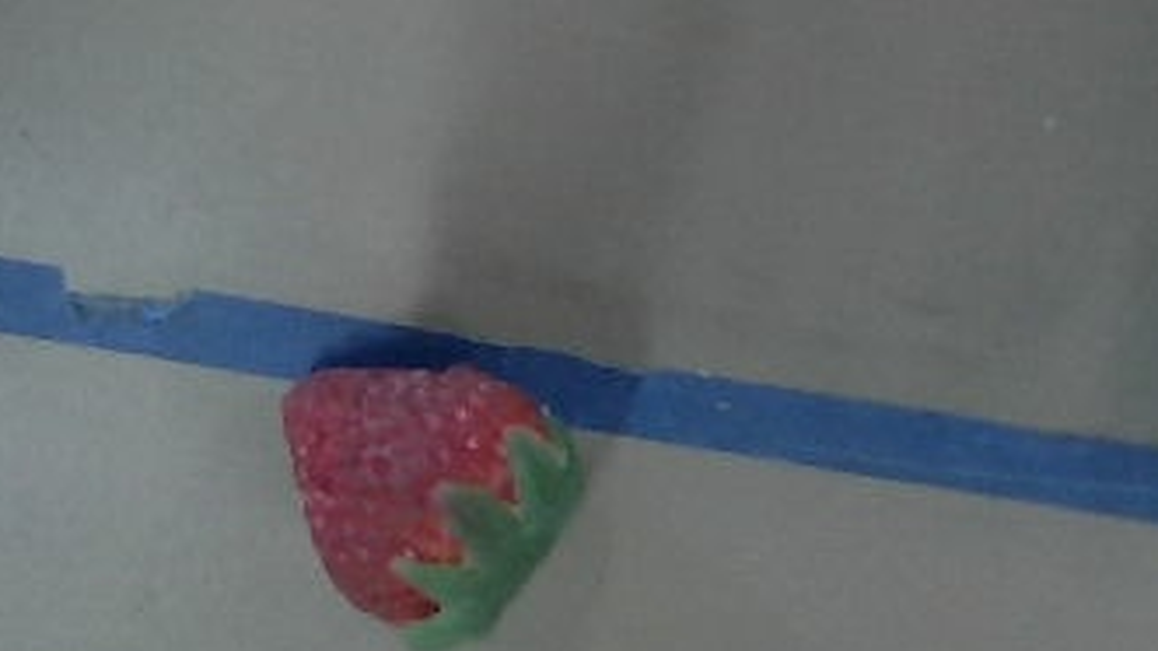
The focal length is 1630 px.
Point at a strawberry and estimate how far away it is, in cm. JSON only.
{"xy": [442, 477], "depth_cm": 17.7}
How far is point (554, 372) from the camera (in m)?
0.20
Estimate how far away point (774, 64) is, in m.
0.19
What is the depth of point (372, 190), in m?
0.20
